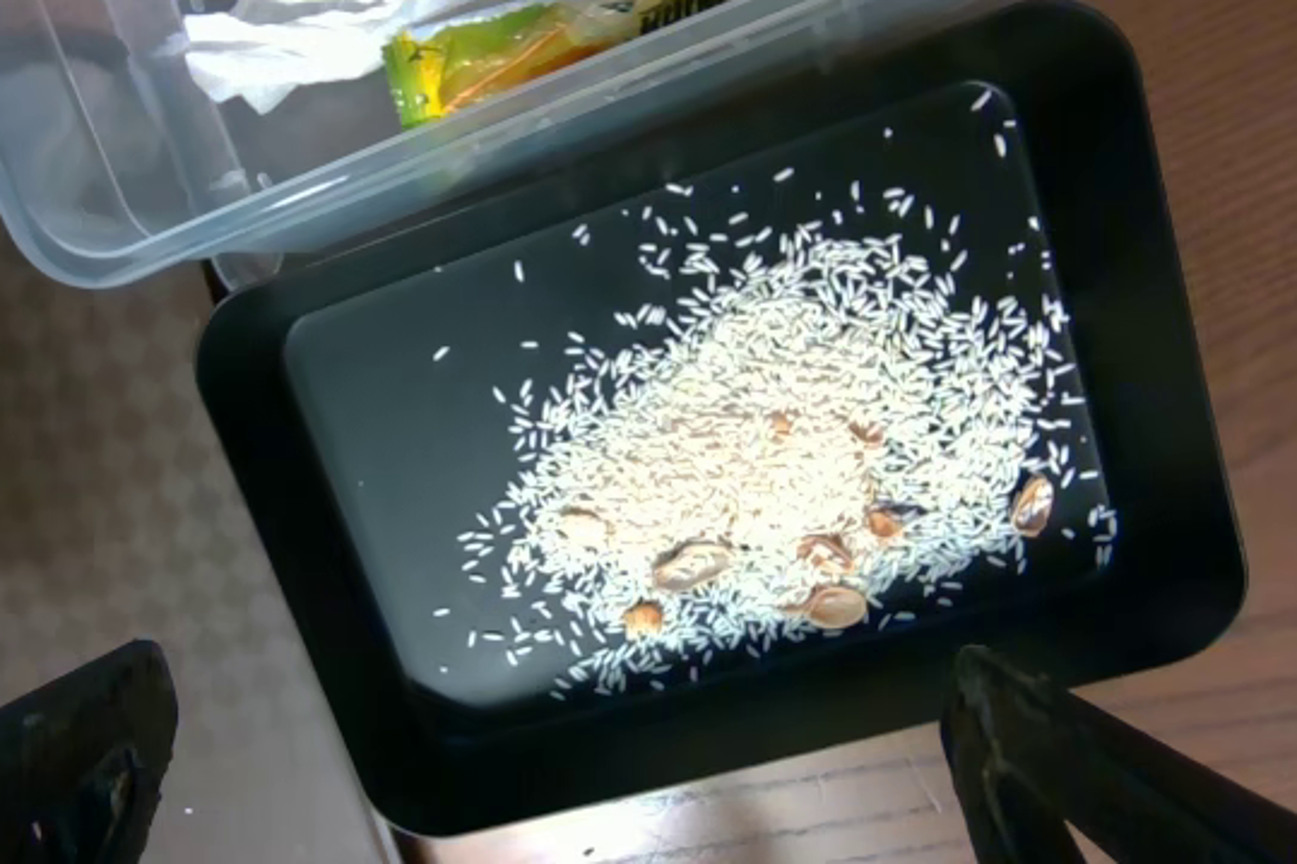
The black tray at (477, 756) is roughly 27.3 cm across.
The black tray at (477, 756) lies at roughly 28.6 cm from the camera.
